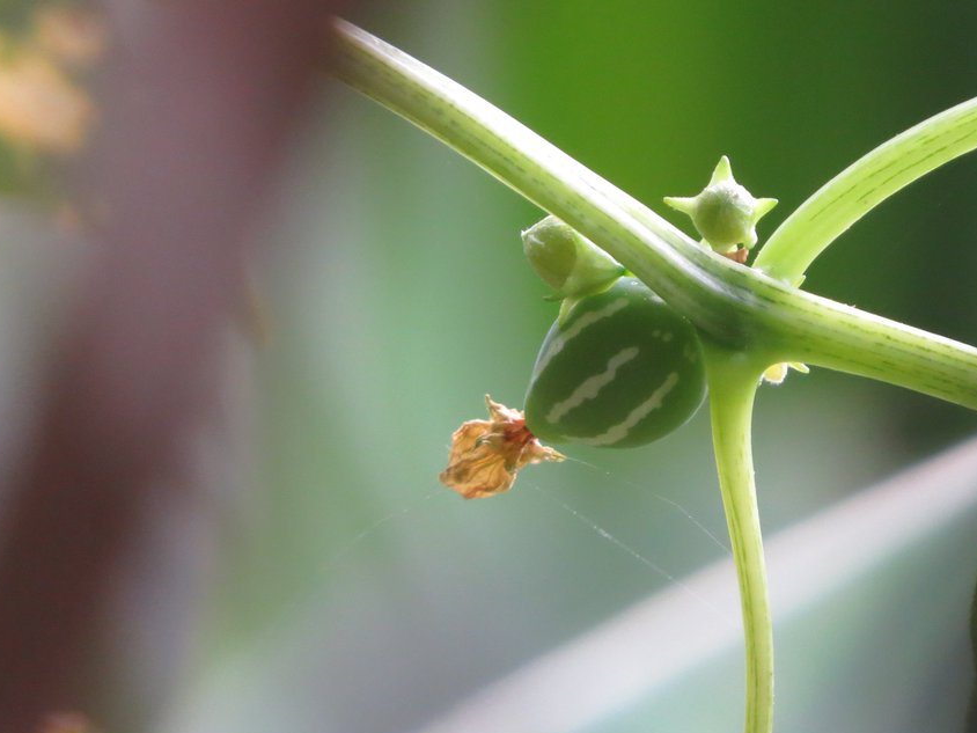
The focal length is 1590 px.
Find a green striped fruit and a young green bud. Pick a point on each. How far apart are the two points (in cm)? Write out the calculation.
Green striped fruit: at (616, 371), depth ≈ 11.3 cm
Young green bud: at (724, 213), depth ≈ 11.1 cm
Difference in the image plane ≈ 1.3 cm
Depth difference = 11.3 − 11.1 = 0.2 cm
Distance = √(difference in the image plane² + depth difference²) = √(1.3² + 0.2²) = 1.3 cm
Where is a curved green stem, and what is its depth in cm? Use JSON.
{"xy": [710, 273], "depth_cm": 11.1}
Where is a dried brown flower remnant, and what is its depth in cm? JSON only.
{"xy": [492, 453], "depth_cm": 12.9}
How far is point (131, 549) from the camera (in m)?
0.156
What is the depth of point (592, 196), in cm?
10.9
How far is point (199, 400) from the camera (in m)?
0.159
